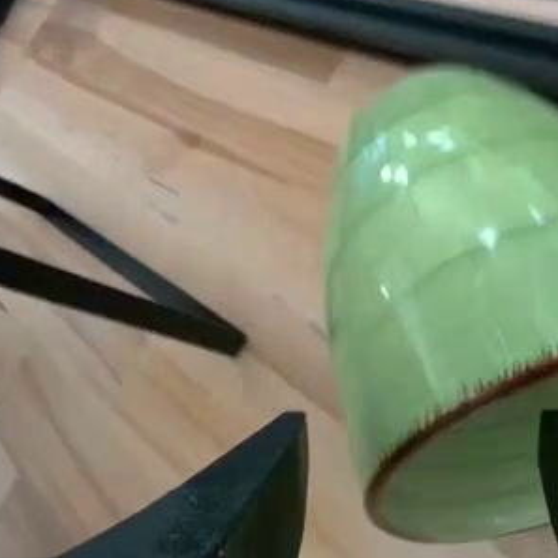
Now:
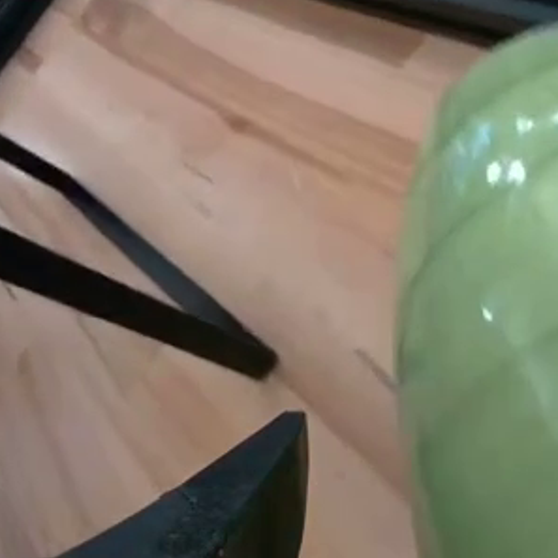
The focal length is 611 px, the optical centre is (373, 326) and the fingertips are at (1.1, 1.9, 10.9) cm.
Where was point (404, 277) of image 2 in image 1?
[328, 258]
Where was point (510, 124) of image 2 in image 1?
[400, 142]
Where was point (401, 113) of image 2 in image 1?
[328, 123]
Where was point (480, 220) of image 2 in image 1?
[377, 213]
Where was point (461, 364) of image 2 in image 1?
[364, 313]
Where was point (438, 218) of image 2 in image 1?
[349, 213]
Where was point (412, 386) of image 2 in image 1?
[339, 337]
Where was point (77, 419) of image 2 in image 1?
[82, 409]
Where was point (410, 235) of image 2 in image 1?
[331, 226]
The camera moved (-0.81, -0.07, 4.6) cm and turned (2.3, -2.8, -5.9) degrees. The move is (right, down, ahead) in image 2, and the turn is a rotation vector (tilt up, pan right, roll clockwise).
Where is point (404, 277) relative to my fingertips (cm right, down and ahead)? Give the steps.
In image 1: (328, 258)
Lens distortion: small
With the camera's turn undone = (328, 258) rotated by (-2.3, 2.8, 5.9) degrees = (364, 280)
Disparity in x = 364 - 404 = -40 px
Pixels from centre = 364 - 373 = -9 px
Depth = (focal length * move right - pixels from centre * move ahead) / disparity = (611 * (-0.81) - (-9) * 4.6) / (-40) = (-494.91 - (-41.4)) / (-40) = -453.51 / (-40) = 11.3 cm
Right of the camera = (x - centre x) * depth / focal length = (404 - 373) * 11.3 / 611 = 0.6 cm
Down from the camera = (y - centre y) * depth / focal length = (277 - 326) * 11.3 / 611 = -0.9 cm
From the fingertips = (right, down, depth) - fingertips = (0.6, -0.9, 11.3) - (1.1, 1.9, 10.9) = (-0.5, -2.8, 0.4) cm
Between the fingers? no
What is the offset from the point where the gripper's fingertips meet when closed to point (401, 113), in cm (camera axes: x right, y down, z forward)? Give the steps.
In image 1: (328, 123)
Lens distortion: small
With the camera's turn undone = (328, 123) rotated by (-2.3, 2.8, 5.9) degrees = (378, 148)
Disparity in y = 148 - 113 = 35 px
Pixels from centre = 148 - 326 = -178 px
Depth = (focal length * move down - pixels from centre * move ahead) / disparity = (611 * (-0.07) - (-178) * 4.6) / 35 = (-42.77 - (-818.8)) / 35 = 776.03 / 35 = 22.2 cm
Right of the camera = (x - centre x) * depth / focal length = (401 - 373) * 22.2 / 611 = 1.0 cm
Down from the camera = (y - centre y) * depth / focal length = (113 - 326) * 22.2 / 611 = -7.7 cm
From the fingertips = (right, down, depth) - fingertips = (1.0, -7.7, 22.2) - (1.1, 1.9, 10.9) = (-0.1, -9.6, 11.3) cm
Between the fingers? no
